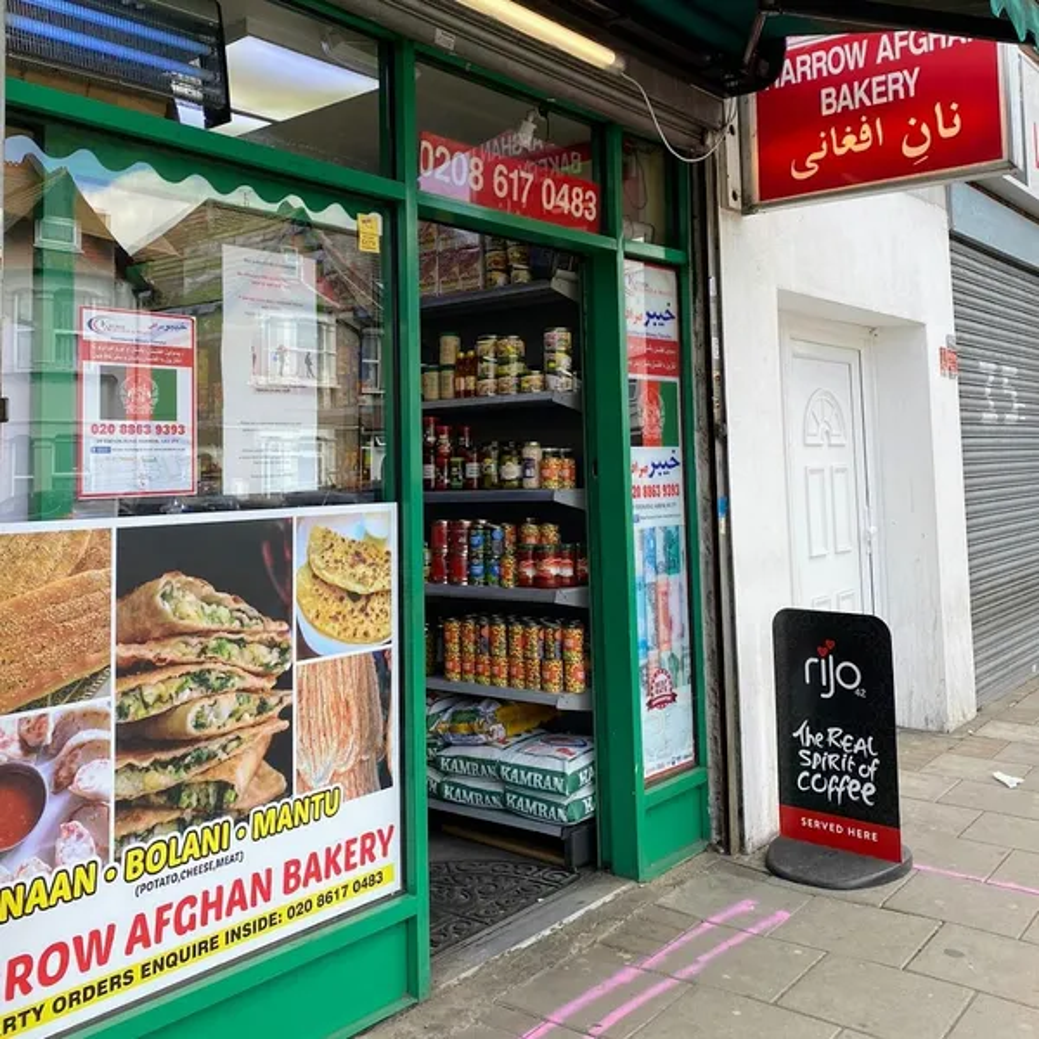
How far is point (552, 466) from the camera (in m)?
4.273
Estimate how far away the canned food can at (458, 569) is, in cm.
452.3
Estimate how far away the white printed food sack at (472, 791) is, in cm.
447.7
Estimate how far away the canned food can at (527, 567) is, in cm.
432.4
